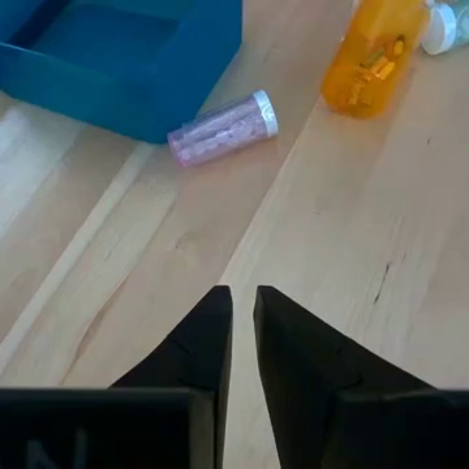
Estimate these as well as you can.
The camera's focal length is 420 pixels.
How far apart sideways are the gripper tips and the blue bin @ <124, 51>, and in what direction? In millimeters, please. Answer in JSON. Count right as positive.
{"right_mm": -70}
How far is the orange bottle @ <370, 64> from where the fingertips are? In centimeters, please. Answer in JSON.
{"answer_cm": 19.0}
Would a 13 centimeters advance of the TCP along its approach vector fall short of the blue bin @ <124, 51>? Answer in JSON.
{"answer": true}
